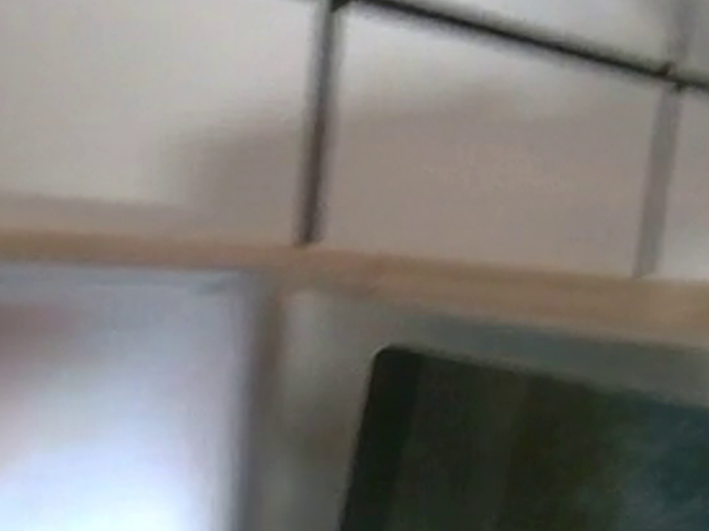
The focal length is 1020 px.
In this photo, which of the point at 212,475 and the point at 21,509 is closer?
the point at 21,509

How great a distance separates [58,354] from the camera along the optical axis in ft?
0.39

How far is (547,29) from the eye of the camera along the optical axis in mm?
192

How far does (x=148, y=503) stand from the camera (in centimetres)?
12.8

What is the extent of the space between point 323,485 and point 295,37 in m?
0.07

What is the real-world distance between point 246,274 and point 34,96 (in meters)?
0.04

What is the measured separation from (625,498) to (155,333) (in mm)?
60

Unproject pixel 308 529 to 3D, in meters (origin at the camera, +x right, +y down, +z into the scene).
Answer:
(-0.007, 0.040, 0.152)

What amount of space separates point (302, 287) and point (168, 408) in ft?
0.10

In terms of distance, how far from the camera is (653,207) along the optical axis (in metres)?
0.23

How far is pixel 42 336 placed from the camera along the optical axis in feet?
0.38

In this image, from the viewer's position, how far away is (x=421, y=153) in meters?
0.17

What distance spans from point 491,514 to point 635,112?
118 mm

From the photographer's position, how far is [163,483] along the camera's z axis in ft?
0.43

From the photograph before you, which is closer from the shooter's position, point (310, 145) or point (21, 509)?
point (21, 509)

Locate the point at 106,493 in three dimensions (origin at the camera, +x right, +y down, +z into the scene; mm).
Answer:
(-31, 29, 124)

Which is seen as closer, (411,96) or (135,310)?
(135,310)

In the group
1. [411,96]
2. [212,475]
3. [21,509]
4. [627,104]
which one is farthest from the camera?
[627,104]

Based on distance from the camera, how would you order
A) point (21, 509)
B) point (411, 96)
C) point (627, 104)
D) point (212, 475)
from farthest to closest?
point (627, 104), point (411, 96), point (212, 475), point (21, 509)

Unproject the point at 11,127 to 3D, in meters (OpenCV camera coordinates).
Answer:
(-0.041, -0.017, 0.120)

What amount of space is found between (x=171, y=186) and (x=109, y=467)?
3.9cm

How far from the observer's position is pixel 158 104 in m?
0.13

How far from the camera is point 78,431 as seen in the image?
0.12 m
